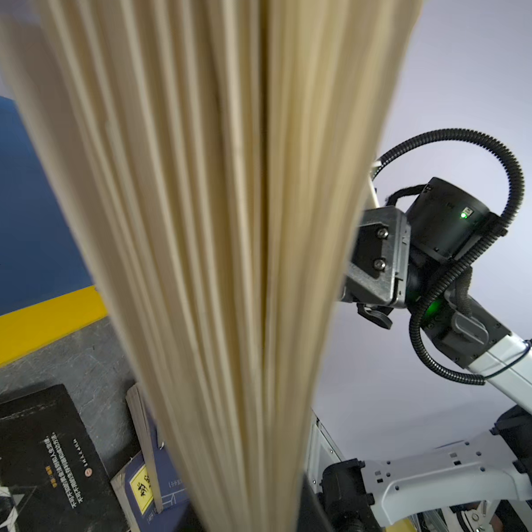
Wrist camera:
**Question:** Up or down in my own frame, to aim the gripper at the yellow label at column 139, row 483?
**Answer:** Down

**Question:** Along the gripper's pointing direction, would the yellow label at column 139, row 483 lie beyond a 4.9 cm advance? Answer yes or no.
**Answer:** Yes

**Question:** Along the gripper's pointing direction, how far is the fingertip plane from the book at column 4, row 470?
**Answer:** Approx. 8.3 cm

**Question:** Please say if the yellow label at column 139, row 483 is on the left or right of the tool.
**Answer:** Left

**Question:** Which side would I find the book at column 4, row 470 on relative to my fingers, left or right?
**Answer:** Left

